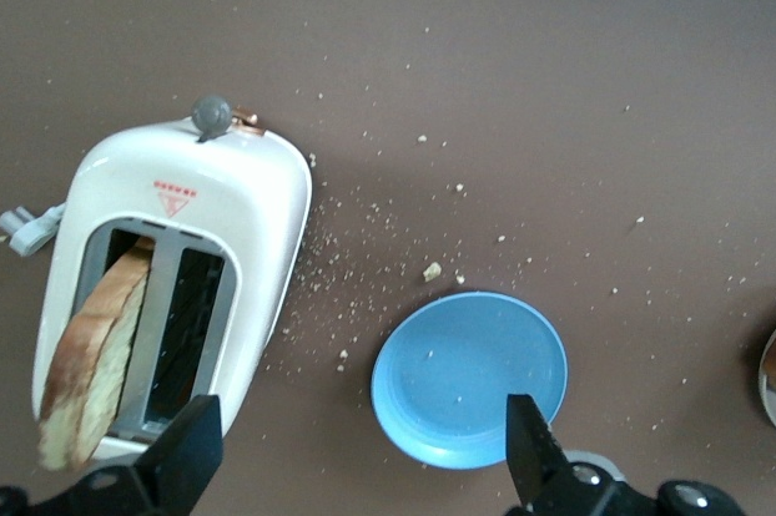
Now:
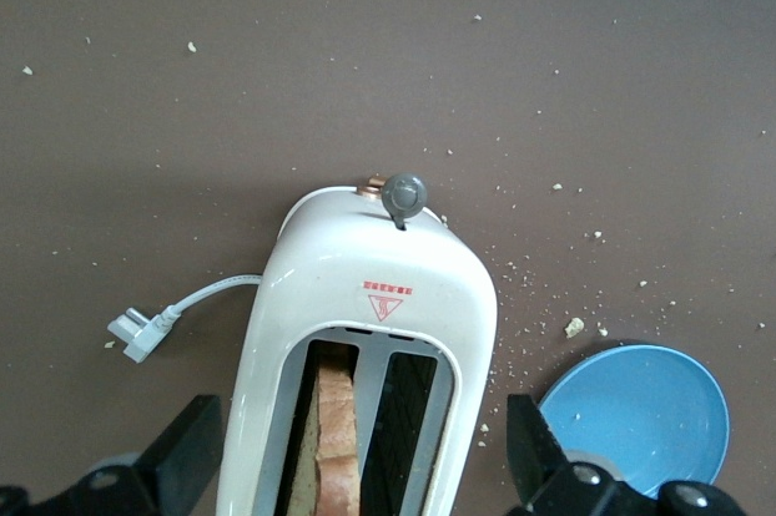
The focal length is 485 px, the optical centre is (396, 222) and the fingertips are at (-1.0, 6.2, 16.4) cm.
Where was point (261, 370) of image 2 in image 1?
[67, 249]
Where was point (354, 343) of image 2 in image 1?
[152, 236]
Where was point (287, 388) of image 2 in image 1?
[92, 267]
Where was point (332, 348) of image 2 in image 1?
[143, 242]
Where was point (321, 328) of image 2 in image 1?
[117, 218]
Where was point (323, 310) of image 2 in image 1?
[119, 203]
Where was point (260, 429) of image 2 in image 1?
[65, 298]
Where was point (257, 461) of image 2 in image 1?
[62, 324]
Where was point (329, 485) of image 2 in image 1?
[75, 331]
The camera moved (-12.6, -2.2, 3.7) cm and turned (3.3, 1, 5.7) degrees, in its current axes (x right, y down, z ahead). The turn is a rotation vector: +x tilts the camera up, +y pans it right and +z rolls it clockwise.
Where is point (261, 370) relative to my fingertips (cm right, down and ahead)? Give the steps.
Same point in image 1: (67, 249)
Lens distortion: small
With the camera's turn undone = (67, 249) rotated by (-3.3, -1, -5.7) degrees = (58, 311)
Parallax in x = 58 - 261 = -203 px
Pixels from centre = 58 - 396 = -338 px
Depth = (focal length * move right - pixels from centre * move ahead) / parallax = (485 * (-12.6) - (-338) * 3.7) / (-203) = (-6111 - (-1250.6)) / (-203) = -4860.4 / (-203) = 23.9 cm
Right of the camera = (x - centre x) * depth / focal length = (261 - 396) * 23.9 / 485 = -6.7 cm
Down from the camera = (y - centre y) * depth / focal length = (370 - 222) * 23.9 / 485 = 7.3 cm
Offset = (right, down, depth) - fingertips = (-6.7, 7.3, 23.9) - (-1.0, 6.2, 16.4) = (-5.7, 1.1, 7.5) cm
Between the fingers? no
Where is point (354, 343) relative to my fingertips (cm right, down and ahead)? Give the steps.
Same point in image 1: (152, 236)
Lens distortion: small
With the camera's turn undone = (152, 236) rotated by (-3.3, -1, -5.7) degrees = (144, 289)
Parallax in x = 144 - 354 = -210 px
Pixels from centre = 144 - 396 = -252 px
Depth = (focal length * move right - pixels from centre * move ahead) / parallax = (485 * (-12.6) - (-252) * 3.7) / (-210) = (-6111 - (-932.4)) / (-210) = -5178.6 / (-210) = 24.7 cm
Right of the camera = (x - centre x) * depth / focal length = (354 - 396) * 24.7 / 485 = -2.1 cm
Down from the camera = (y - centre y) * depth / focal length = (343 - 222) * 24.7 / 485 = 6.2 cm
Offset = (right, down, depth) - fingertips = (-2.1, 6.2, 24.7) - (-1.0, 6.2, 16.4) = (-1.1, 0.0, 8.3) cm
Between the fingers? no
